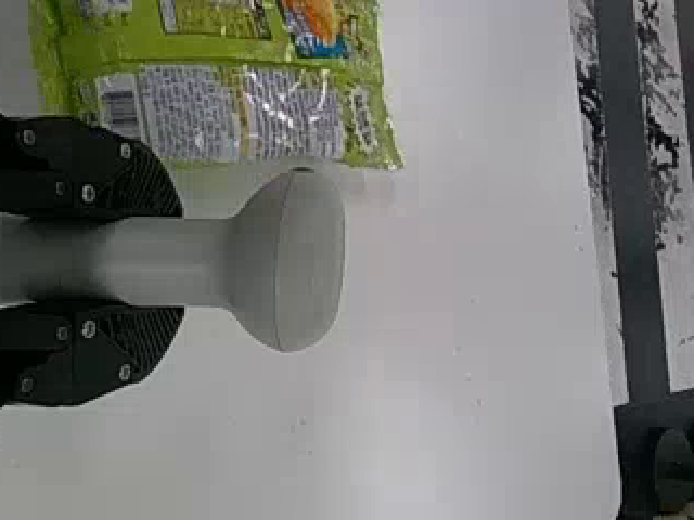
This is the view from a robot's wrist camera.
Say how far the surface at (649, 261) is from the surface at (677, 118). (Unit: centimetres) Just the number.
81
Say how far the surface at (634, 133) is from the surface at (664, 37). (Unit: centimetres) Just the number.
66
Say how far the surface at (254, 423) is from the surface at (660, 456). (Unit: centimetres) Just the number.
215
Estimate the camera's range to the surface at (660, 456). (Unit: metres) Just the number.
1.90
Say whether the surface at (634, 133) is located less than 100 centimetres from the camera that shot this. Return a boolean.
False
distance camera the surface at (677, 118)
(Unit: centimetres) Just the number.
233
